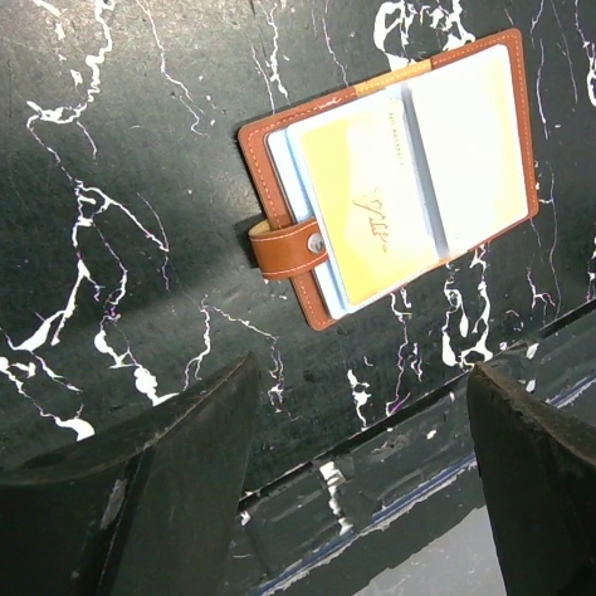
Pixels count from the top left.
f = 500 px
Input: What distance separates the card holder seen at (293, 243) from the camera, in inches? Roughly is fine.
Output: That's 8 in.
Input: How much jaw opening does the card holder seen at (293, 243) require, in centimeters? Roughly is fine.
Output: Probably around 10 cm.
